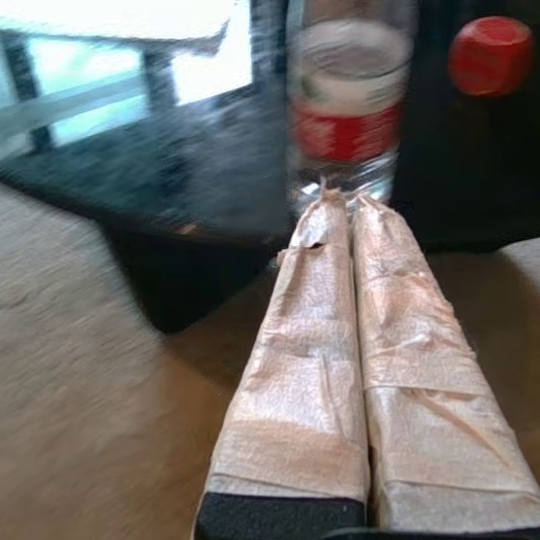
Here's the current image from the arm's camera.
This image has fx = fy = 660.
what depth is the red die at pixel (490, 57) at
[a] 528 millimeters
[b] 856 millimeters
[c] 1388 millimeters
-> a
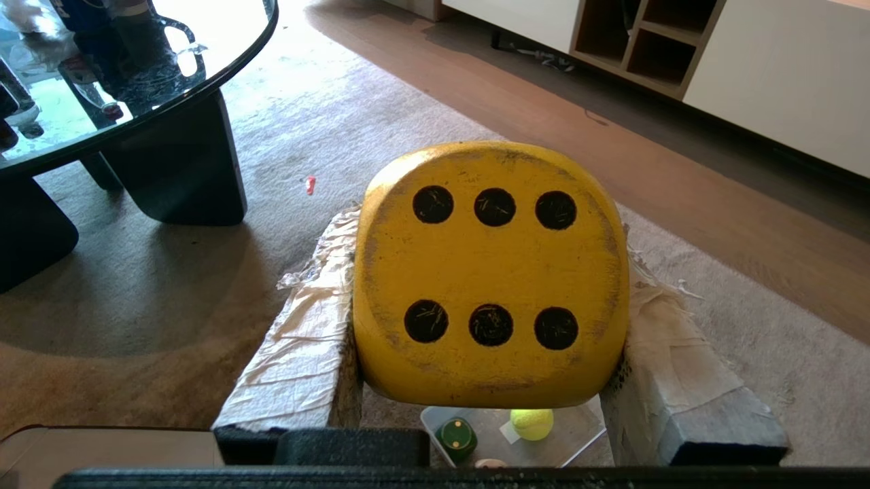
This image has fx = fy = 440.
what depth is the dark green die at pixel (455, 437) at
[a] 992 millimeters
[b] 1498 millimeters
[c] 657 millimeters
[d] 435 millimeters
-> c
